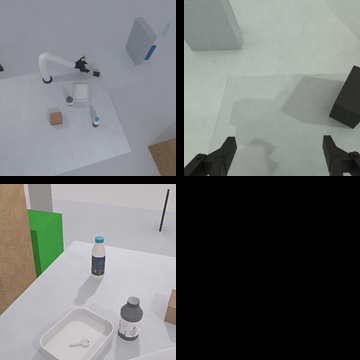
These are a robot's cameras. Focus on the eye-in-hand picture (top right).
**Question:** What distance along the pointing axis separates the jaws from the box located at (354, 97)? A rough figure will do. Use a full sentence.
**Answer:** The gripper's remaining advance to be level with the box located at (354, 97) is 4 cm.

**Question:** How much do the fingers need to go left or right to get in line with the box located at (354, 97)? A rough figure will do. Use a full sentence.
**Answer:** Centering the tool tip on the box located at (354, 97) calls for a sideways translation of 8 cm right.

